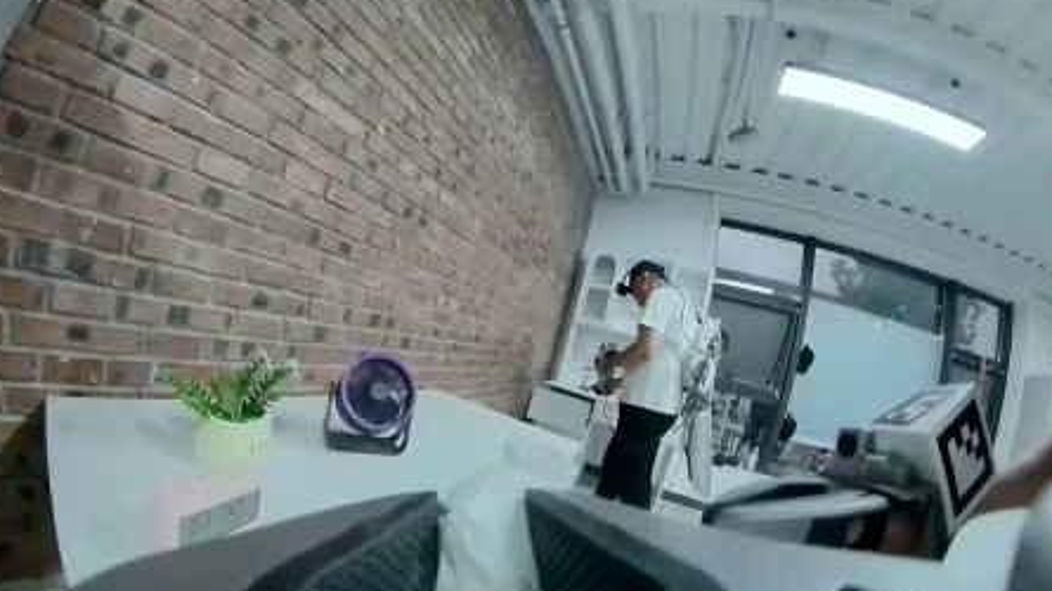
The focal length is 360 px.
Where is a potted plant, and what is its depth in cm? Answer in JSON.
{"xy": [230, 405], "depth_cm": 45.1}
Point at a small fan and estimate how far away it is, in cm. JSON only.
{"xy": [367, 419], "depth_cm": 63.3}
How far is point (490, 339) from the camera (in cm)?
180.8
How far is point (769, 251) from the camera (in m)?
2.720
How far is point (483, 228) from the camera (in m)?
1.471
